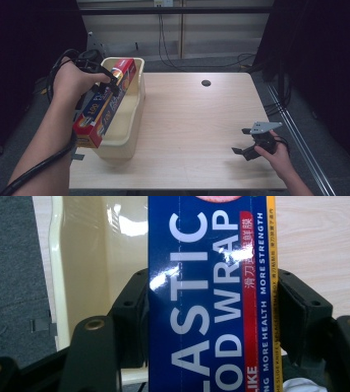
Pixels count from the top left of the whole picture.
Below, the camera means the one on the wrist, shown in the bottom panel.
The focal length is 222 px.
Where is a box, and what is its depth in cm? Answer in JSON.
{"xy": [210, 270], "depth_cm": 8.5}
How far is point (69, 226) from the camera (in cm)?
22.2
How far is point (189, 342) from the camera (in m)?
0.083
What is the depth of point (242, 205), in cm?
8.8
